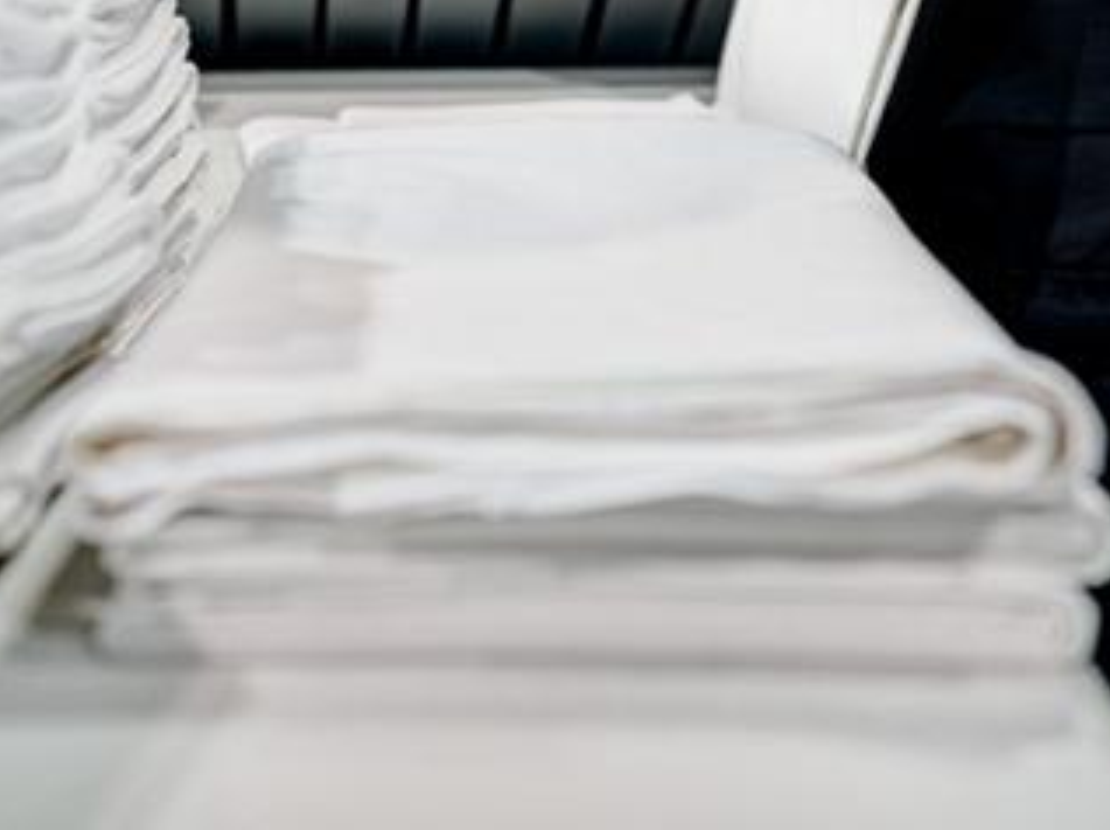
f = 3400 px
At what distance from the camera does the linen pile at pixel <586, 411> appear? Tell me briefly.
From the viewpoint of this photo, the linen pile at pixel <586, 411> is 1.47 m away.
